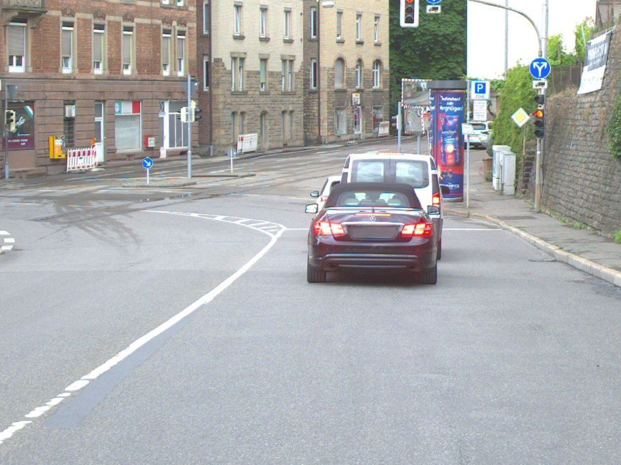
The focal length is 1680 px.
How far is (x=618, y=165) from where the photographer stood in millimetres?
38348

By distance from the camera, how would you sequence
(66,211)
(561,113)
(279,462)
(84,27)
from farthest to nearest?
(84,27) > (66,211) > (561,113) > (279,462)

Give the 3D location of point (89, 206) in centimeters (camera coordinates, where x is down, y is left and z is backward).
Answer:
(-86, 724, -5554)

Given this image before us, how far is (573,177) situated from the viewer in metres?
46.9

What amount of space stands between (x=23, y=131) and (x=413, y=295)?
53168 millimetres

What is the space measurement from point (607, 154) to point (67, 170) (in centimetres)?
4050

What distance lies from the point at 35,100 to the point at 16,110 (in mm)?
1437

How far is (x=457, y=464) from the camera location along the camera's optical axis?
8.75m

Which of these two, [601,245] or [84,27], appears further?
[84,27]

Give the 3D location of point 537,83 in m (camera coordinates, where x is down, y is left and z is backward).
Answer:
(-5.20, -7.94, -58.77)

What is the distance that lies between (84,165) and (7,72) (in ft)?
25.6

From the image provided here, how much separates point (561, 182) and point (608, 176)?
9.64 m

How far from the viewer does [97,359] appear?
539 inches

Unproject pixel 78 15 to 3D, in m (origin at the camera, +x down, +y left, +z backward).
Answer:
(-9.90, 10.60, -77.43)

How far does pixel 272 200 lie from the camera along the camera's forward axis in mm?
57921

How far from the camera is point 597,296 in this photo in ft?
72.8

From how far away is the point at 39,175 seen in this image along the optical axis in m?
74.6

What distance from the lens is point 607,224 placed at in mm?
38075

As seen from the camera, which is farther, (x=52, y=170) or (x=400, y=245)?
(x=52, y=170)

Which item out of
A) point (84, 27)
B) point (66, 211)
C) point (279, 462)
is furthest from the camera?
point (84, 27)

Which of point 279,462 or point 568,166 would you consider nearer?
point 279,462

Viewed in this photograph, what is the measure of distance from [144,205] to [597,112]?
17.5 m

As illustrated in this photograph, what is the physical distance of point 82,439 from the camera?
369 inches
